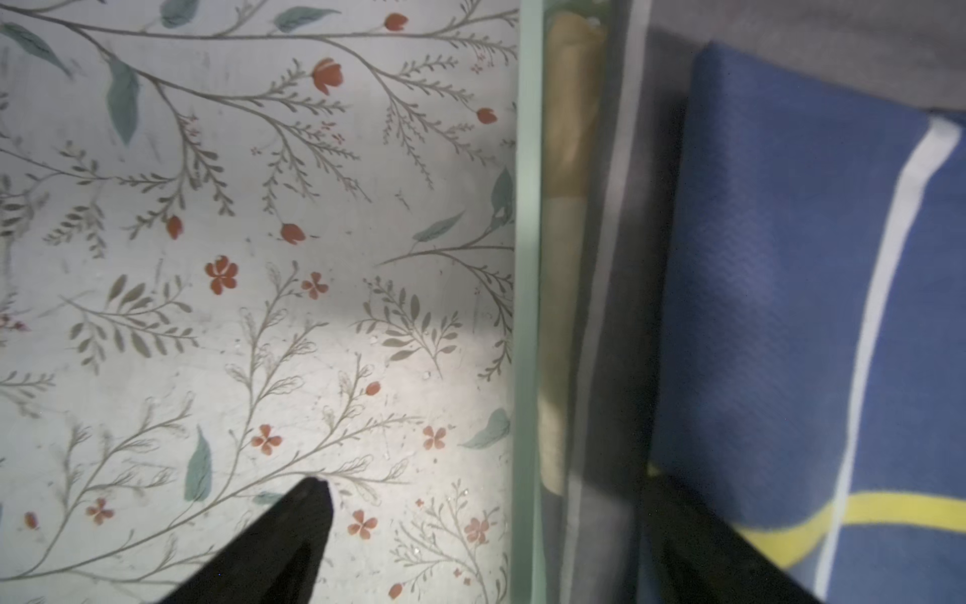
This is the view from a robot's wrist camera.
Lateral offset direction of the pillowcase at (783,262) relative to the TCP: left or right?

Right, that's it.

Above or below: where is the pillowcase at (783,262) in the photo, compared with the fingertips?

In the photo, the pillowcase at (783,262) is above the fingertips.

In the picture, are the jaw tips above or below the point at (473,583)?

The jaw tips appear above the point at (473,583) in the picture.

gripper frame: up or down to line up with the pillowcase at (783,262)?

Go up.

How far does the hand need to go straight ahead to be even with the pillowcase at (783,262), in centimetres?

I'd say 0.9 centimetres.

